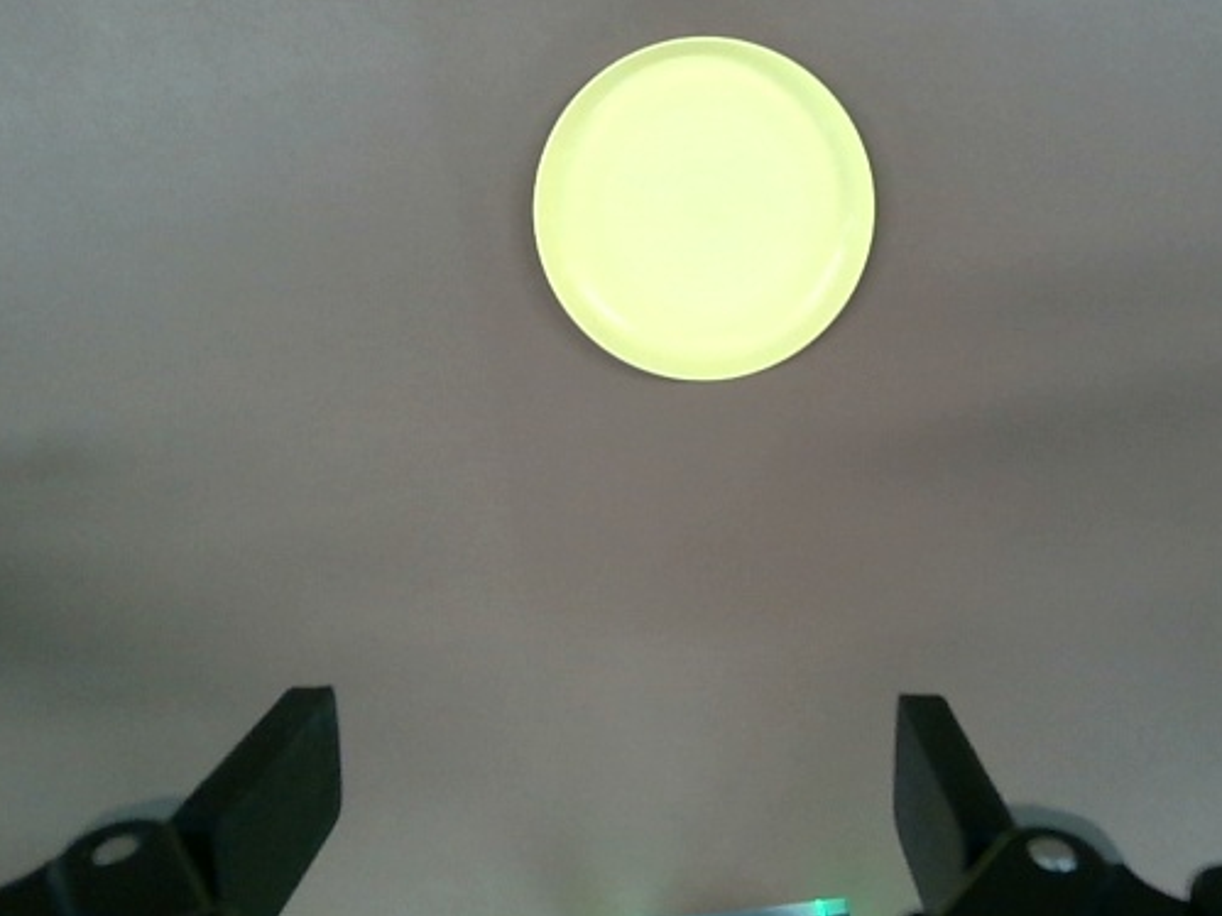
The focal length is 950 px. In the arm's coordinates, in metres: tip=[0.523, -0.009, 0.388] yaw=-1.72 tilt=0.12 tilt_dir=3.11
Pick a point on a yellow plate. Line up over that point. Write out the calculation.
Yellow plate: at (706, 209)
Where the gripper would land: (653, 322)
Error right in the picture ≈ 0.030 m
Error up in the picture ≈ 0.063 m
Picture right, in the arm's axes = (cos(yaw), sin(yaw)) = (cos(-1.72), sin(-1.72)) = (-0.149, -0.989)
Picture up, in the arm's axes = (-sin(yaw), cos(yaw)) = (0.989, -0.149)
Move = error right · picture right + error up · picture up = 0.030 · (-0.149, -0.989) + 0.063 · (0.989, -0.149) = (0.058, -0.039) m
New position = tip + move = (0.523, -0.009) + (0.058, -0.039) = (0.581, -0.048) m
Length of the move = √(0.058² + (-0.039)²) = 0.070 m
Already lined up (within 0.02 m)? 0.070 ≥ 0.02, so no
